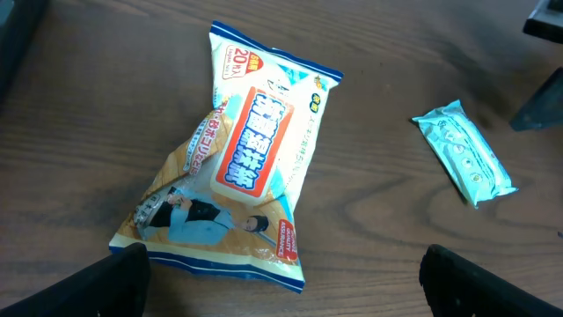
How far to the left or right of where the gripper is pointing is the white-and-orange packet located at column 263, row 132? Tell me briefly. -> I'd say 1.6 centimeters left.
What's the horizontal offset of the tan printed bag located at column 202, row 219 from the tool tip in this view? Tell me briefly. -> My estimate is 5.7 centimeters left.
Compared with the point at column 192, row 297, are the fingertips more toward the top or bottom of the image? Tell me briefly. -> The fingertips are nearer the top of the image than the point at column 192, row 297.
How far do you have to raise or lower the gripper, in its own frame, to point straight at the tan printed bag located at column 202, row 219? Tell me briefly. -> Move 5.6 centimeters down.
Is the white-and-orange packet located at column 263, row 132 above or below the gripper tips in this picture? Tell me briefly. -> The white-and-orange packet located at column 263, row 132 appears above the gripper tips in the picture.
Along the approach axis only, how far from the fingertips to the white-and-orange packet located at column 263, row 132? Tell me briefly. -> Looks like 14.8 centimeters.
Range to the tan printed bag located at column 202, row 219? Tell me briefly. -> Depth: 20.3 centimeters.
